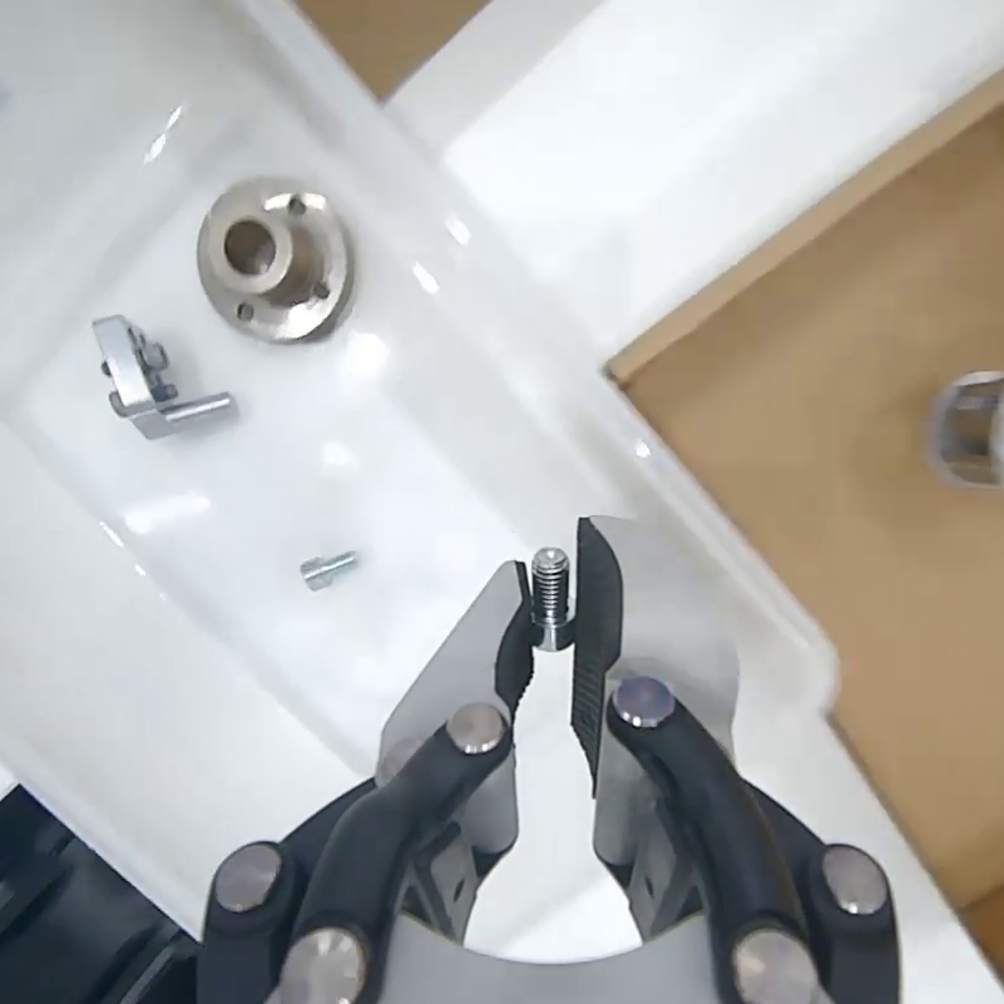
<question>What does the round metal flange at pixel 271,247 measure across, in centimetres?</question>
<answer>5.6 cm</answer>
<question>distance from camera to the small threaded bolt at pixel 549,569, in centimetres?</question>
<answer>11.4 cm or so.</answer>
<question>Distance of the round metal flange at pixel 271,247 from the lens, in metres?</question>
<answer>Around 0.216 m.</answer>
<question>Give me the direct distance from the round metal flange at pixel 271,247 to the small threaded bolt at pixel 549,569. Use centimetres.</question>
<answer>They're about 18.4 cm apart.</answer>
